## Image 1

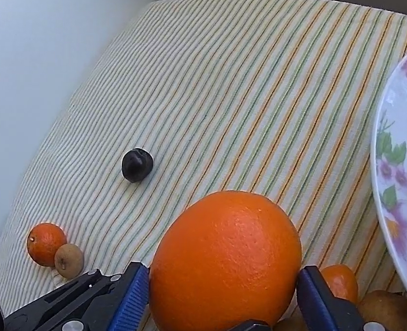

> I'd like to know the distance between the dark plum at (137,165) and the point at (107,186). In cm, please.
4.6 centimetres
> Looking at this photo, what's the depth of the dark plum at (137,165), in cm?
21.3 centimetres
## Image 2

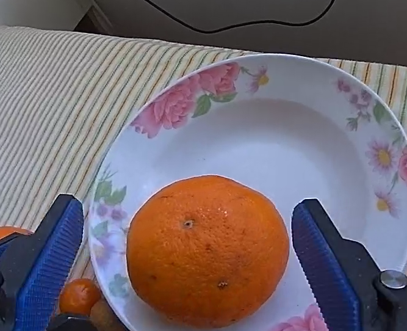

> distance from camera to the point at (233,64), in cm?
22.5 centimetres
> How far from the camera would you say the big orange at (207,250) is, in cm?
14.6 centimetres
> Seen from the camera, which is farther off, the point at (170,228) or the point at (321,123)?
The point at (321,123)
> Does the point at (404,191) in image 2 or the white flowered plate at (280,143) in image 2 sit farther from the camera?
The white flowered plate at (280,143) in image 2
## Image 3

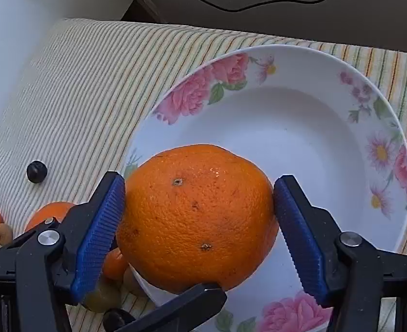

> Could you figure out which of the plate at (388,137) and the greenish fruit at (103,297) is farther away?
The greenish fruit
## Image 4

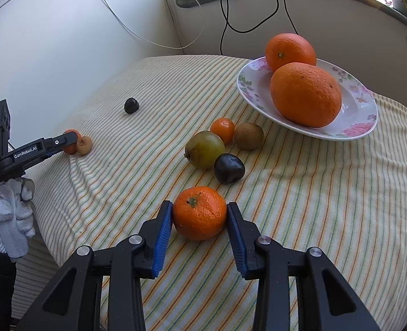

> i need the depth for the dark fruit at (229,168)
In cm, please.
13.1 centimetres
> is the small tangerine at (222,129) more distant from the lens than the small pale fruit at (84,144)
No
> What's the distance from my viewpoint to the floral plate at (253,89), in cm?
18.1 centimetres
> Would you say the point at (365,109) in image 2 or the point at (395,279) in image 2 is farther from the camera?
The point at (365,109) in image 2
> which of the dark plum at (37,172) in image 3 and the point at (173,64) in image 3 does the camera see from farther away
The dark plum at (37,172) in image 3
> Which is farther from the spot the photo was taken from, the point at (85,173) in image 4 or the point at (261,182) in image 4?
The point at (85,173) in image 4
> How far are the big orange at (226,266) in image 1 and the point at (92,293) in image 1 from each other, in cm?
8.4 centimetres
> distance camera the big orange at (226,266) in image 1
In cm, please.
10.3 centimetres
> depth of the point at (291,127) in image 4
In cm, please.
12.5 centimetres
